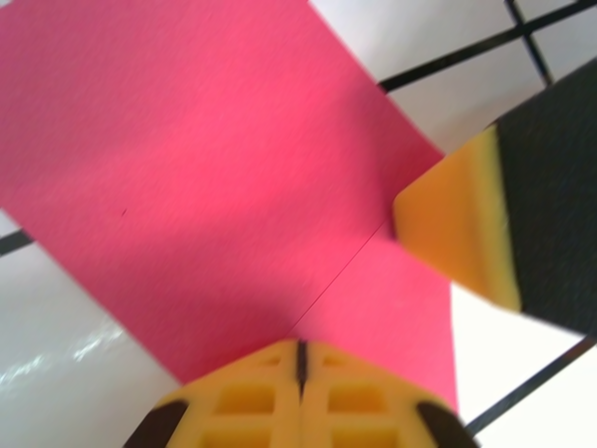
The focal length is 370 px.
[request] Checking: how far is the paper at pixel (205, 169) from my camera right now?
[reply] around 0.096 metres
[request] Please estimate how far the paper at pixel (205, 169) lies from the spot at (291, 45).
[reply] around 0.044 metres
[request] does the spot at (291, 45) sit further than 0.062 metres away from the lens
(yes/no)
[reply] yes
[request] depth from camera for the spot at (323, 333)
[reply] around 0.099 metres
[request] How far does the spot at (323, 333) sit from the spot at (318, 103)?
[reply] around 0.064 metres
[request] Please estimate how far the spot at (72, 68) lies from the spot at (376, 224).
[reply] around 0.089 metres
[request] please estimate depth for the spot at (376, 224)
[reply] around 0.105 metres
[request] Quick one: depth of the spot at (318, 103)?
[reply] around 0.105 metres
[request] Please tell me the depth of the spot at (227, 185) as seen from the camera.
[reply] around 0.097 metres
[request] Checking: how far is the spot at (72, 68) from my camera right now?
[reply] around 0.092 metres
